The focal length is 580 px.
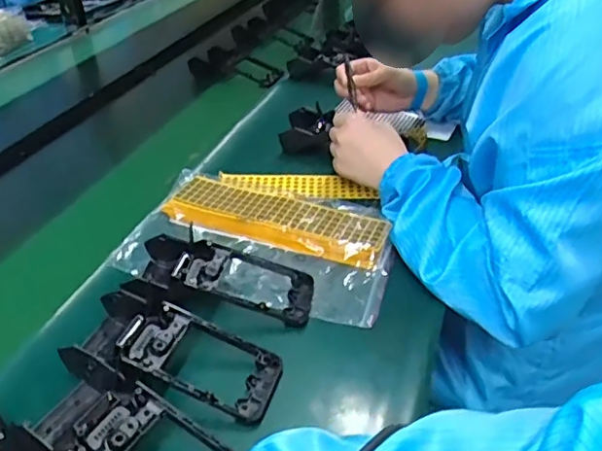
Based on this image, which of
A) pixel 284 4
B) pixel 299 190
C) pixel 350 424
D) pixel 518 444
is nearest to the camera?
pixel 518 444

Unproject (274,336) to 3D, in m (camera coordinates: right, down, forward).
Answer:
(-0.025, 0.106, 0.549)

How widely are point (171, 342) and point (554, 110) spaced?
0.387 meters

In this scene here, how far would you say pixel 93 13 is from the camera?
159.0cm

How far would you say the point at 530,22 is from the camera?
0.524m

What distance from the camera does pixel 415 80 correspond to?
2.732 ft

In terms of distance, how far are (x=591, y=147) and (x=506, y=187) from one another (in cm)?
7.8

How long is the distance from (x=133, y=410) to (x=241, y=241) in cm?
26.7

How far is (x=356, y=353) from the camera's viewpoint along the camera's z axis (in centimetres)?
52.8

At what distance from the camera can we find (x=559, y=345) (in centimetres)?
70.7

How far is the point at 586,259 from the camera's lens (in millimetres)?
536

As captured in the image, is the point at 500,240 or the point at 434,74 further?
the point at 434,74

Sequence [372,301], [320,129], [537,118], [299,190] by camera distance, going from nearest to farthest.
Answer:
[537,118] → [372,301] → [299,190] → [320,129]

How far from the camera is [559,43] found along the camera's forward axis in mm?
506

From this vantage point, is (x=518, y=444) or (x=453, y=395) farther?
(x=453, y=395)

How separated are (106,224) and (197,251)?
0.709 feet

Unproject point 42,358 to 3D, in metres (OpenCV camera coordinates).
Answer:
(-0.225, 0.116, 0.494)

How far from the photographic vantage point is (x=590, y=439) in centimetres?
24.5

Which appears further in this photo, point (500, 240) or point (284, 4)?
point (284, 4)

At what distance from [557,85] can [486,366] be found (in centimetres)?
38.6

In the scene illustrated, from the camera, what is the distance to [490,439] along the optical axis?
0.294 m

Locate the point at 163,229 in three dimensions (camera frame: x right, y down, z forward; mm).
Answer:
(-159, 5, 662)

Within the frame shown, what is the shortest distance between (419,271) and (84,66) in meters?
1.237
